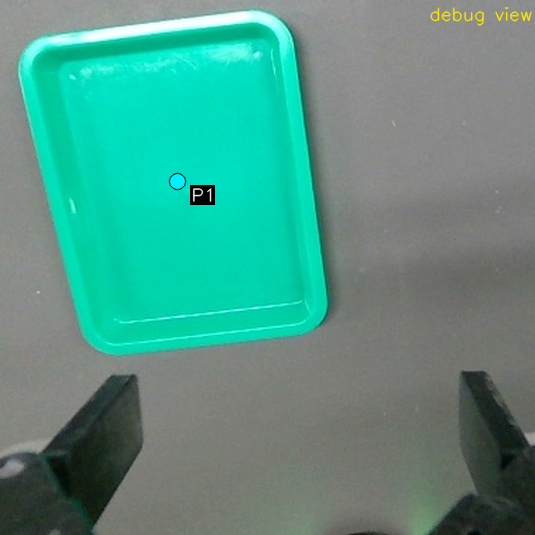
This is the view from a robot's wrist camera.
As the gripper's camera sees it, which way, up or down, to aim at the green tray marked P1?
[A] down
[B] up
B
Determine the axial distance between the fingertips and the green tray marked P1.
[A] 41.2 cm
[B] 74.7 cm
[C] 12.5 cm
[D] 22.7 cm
A
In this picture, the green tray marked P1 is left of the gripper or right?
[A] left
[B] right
A
